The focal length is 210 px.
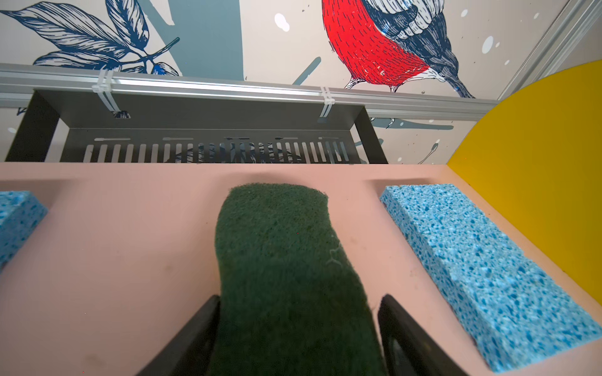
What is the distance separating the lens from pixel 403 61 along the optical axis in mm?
381

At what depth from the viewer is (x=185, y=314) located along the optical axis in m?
0.103

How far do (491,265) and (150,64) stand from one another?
0.412 m

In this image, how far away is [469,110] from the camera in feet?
1.402

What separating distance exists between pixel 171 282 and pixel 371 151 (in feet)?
0.970

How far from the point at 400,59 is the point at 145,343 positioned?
0.466m

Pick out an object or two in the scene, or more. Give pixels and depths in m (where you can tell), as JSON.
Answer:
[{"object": "black slotted tray", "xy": [208, 123], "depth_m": 0.303}, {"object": "dark-green scrubby sponge", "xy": [286, 260]}]

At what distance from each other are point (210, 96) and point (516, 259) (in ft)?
1.082

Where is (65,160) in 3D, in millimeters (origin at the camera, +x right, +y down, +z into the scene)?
(-276, -26, 249)

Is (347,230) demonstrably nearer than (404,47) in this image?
Yes

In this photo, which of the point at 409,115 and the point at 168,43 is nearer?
the point at 168,43

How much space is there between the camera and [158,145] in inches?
11.18

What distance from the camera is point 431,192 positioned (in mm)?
186

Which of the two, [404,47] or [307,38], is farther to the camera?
[404,47]

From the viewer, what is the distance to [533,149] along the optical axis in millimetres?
182

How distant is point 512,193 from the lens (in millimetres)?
197

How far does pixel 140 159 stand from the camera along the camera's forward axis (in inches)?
10.71

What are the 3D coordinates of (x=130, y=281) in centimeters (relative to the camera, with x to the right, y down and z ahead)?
(-8.8, 4.7, 11.0)
